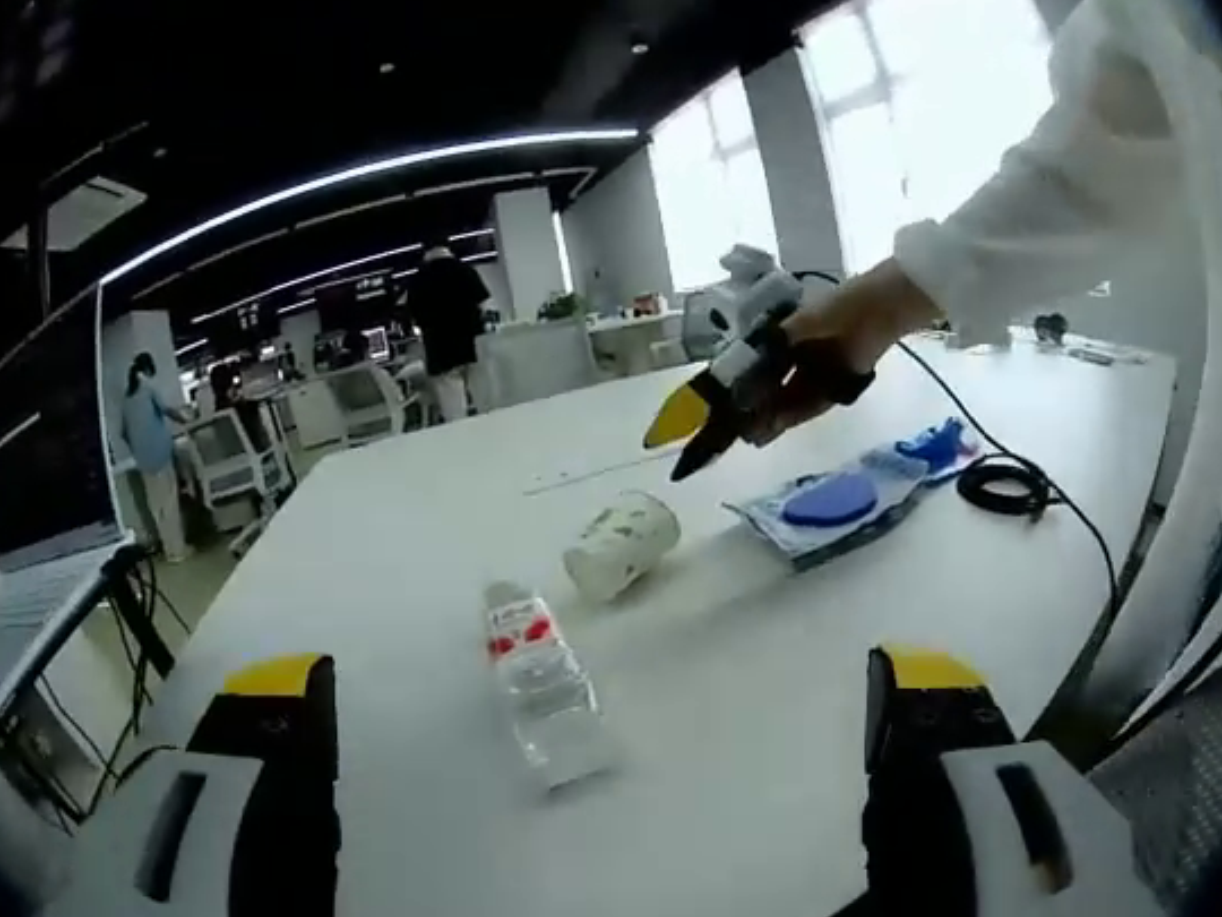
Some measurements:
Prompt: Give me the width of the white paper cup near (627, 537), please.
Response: around 6.0 centimetres

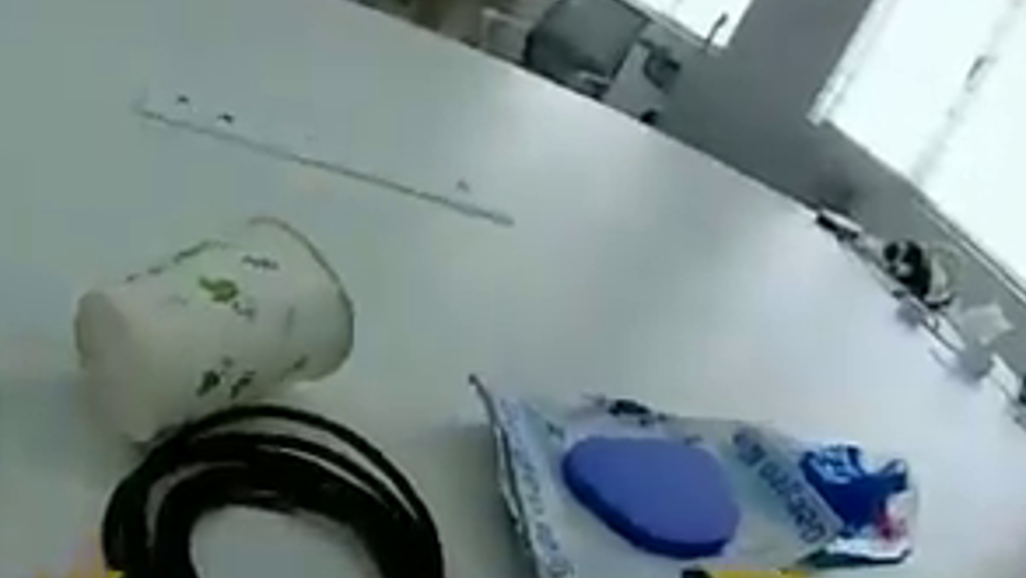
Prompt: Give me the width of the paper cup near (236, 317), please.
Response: around 5.3 centimetres

